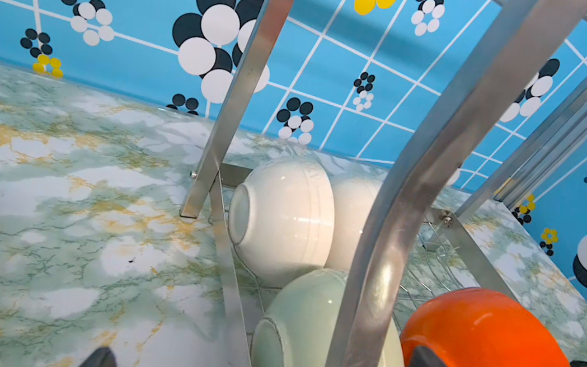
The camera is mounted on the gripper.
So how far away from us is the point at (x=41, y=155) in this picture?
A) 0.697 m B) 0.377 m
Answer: B
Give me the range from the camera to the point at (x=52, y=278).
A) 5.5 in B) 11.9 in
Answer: B
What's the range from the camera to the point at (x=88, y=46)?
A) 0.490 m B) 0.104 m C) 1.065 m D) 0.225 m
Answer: A
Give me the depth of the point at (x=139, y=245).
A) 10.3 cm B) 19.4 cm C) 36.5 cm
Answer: C
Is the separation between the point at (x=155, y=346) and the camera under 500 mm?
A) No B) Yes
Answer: B
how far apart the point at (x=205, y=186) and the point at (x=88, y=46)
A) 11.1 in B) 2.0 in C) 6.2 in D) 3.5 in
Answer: A
